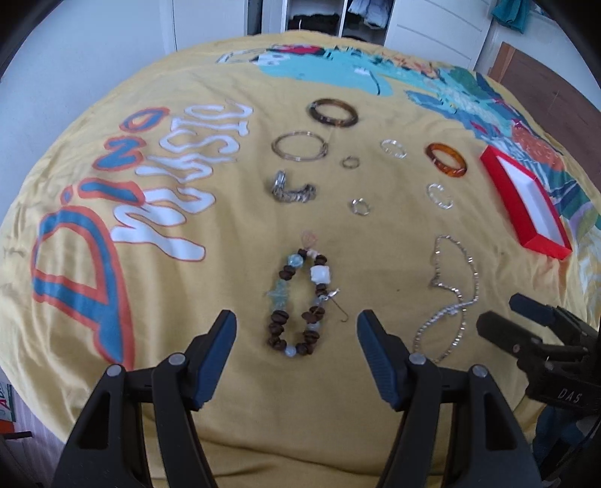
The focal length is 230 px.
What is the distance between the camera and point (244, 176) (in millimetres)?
217

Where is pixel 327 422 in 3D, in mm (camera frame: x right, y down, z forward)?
(19, 109, 118)

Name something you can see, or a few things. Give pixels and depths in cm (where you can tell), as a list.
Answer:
- yellow bedspread [225,300]: 15.2 cm
- beaded bracelet [298,300]
- silver chain necklace [462,306]

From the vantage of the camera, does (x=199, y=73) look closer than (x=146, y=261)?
No

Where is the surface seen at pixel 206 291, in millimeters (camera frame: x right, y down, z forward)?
(-64, 27, 154)

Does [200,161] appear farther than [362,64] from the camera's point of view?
No

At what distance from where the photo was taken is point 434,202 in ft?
0.770

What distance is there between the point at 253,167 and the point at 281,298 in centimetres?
14.4

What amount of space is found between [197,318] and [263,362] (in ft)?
0.175

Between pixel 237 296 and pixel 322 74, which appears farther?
pixel 322 74

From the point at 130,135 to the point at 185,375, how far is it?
0.363 m

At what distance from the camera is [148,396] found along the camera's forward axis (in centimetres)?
5.7

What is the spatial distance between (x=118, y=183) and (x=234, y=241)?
168 mm

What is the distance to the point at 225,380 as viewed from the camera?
0.414 ft

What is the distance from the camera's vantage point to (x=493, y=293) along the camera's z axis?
180 mm

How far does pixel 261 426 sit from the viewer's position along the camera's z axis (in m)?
0.113

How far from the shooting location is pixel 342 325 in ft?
0.508

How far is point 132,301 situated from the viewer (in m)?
0.140
